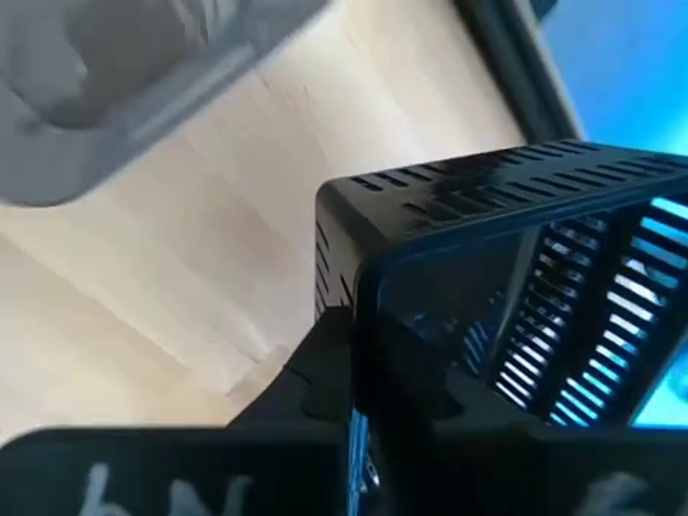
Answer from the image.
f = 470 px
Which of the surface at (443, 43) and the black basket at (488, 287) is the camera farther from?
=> the surface at (443, 43)
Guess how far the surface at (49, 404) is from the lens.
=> approximately 237 millimeters
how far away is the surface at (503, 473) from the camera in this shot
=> approximately 39 millimeters
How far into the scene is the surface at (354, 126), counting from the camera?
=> approximately 249 millimeters
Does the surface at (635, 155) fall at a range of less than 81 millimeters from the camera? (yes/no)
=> no
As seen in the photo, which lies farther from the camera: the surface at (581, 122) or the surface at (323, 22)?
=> the surface at (581, 122)
